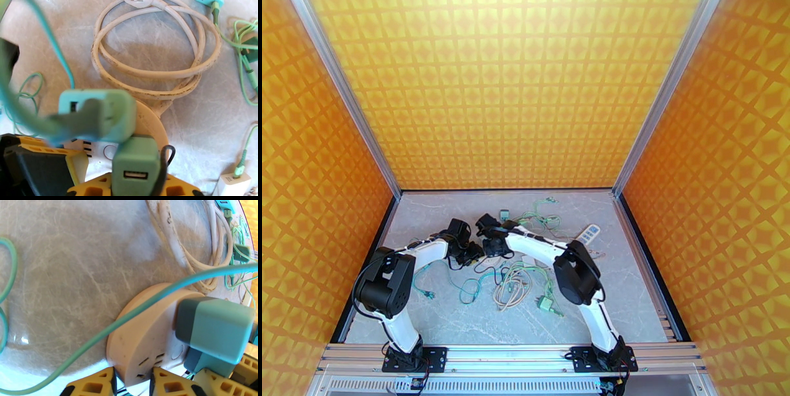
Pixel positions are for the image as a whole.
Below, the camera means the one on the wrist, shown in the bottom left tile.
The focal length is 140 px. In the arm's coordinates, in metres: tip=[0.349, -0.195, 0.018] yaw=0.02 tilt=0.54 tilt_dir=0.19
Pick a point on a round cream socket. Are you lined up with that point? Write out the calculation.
Round cream socket: at (142, 345)
Where the gripper would land: (133, 369)
Error right in the image ≈ 0.000 m
Error up in the image ≈ 0.031 m
Image right, in the arm's axes = (cos(yaw), sin(yaw)) = (cos(0.02), sin(0.02)) = (1.000, 0.020)
Image up, in the arm's axes = (-sin(yaw), cos(yaw)) = (-0.020, 1.000)
Move = error right × image right + error up × image up = 0.000 × (1.000, 0.020) + 0.031 × (-0.020, 1.000) = (-0.001, 0.031) m
Goal = tip + move = (0.349, -0.195) + (-0.001, 0.031) = (0.348, -0.164) m
Length of the move = √((-0.001)² + 0.031²) = 0.031 m
Lined up (within 0.02 m)? 0.031 ≥ 0.02, so no
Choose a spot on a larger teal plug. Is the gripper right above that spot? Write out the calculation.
Larger teal plug: at (216, 329)
Where the gripper would land: (133, 369)
Error right in the image ≈ 0.026 m
Error up in the image ≈ 0.045 m
Image right, in the arm's axes = (cos(yaw), sin(yaw)) = (cos(0.02), sin(0.02)) = (1.000, 0.020)
Image up, in the arm's axes = (-sin(yaw), cos(yaw)) = (-0.020, 1.000)
Move = error right × image right + error up × image up = 0.026 × (1.000, 0.020) + 0.045 × (-0.020, 1.000) = (0.025, 0.046) m
Goal = tip + move = (0.349, -0.195) + (0.025, 0.046) = (0.374, -0.149) m
Length of the move = √(0.025² + 0.046²) = 0.052 m
Lined up (within 0.02 m)? 0.052 ≥ 0.02, so no
